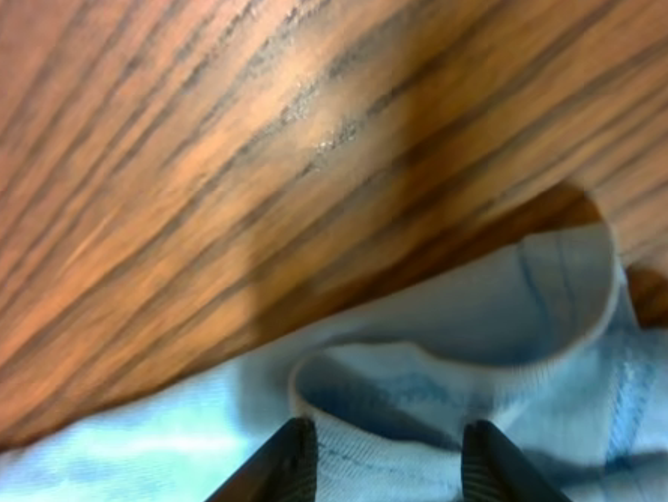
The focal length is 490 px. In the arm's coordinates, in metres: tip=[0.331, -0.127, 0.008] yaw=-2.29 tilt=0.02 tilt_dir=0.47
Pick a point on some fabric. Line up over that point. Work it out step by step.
Fabric: pixel (509, 344)
Going straight down, the gripper lands at: (387, 414)
Error right in the picture ~ 0.025 m
Error up in the picture ~ 0.017 m
Picture right, in the arm's axes = (cos(yaw), sin(yaw)) = (cos(-2.29), sin(-2.29)) = (-0.659, -0.752)
Picture up, in the arm's axes = (-sin(yaw), cos(yaw)) = (0.752, -0.659)
Move = error right * picture right + error up * picture up = 0.025 * (-0.659, -0.752) + 0.017 * (0.752, -0.659) = (-0.004, -0.030) m
Target = tip + move = (0.331, -0.127) + (-0.004, -0.030) = (0.327, -0.157) m
Length of the move = sqrt((-0.004)**2 + (-0.030)**2) = 0.030 m
Lined up to begin with (within 0.02 m)? 0.030 >= 0.02, so no
